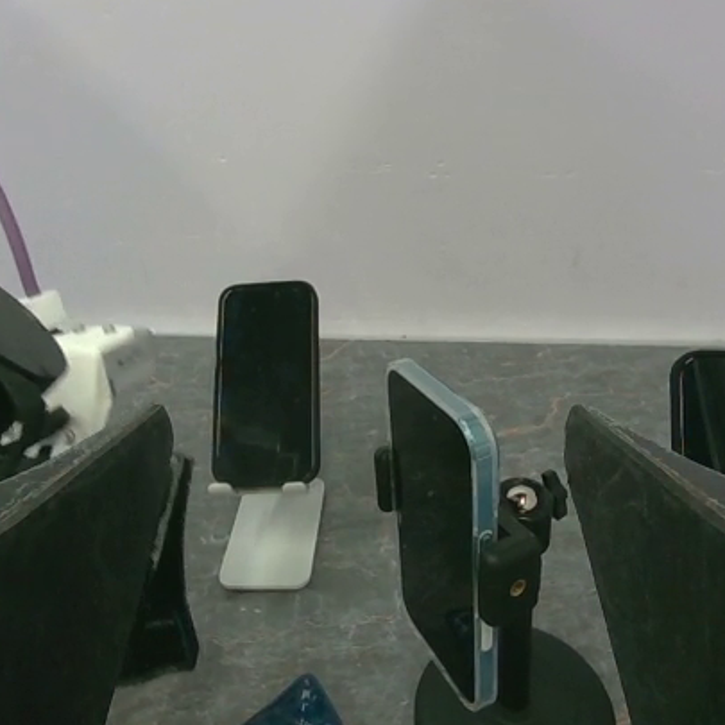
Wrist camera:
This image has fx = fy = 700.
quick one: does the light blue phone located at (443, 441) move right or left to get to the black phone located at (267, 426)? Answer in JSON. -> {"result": "left"}
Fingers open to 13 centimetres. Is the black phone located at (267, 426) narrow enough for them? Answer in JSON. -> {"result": true}
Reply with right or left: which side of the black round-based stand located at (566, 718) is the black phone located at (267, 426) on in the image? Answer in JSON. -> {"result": "left"}
